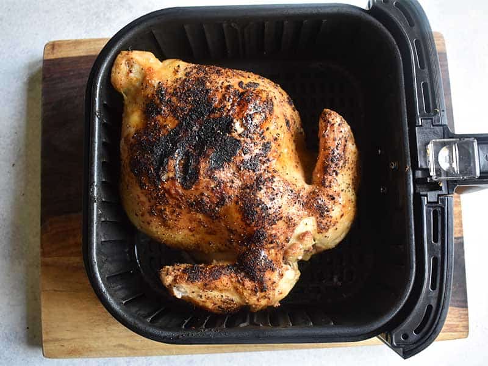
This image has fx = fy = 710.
Can you estimate how wide the wooden cutting board at (62, 229) actually is in m? Return JSON. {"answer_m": 0.269}
In this picture, how far from the camera is the wooden cutting board at (62, 229) in m? Return JSON. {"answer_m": 0.606}
